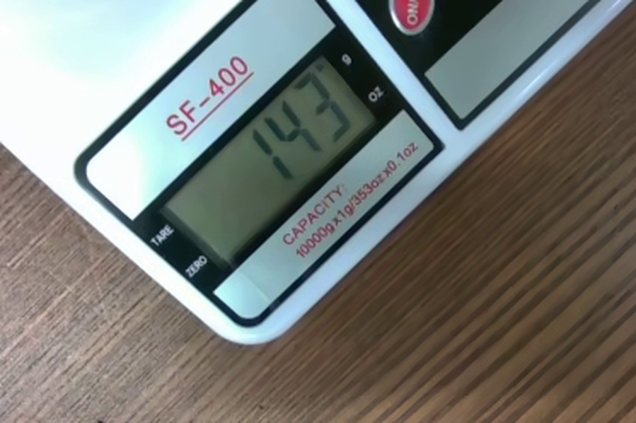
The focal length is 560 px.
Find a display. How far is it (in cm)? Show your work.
Position in the image: (307, 127)
Edge pixels: (195, 237), (349, 85)
Size in pixels = sqrt((349 - 195)^2 + (237 - 85)^2) = 216 px
Actual size ≈ 5.1 cm
Depth = focal length * actual size / size in pixels = 560 * 5.1 / 216 = 13.2 cm
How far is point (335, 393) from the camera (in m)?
0.16
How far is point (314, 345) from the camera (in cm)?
15.9
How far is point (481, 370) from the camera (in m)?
0.17
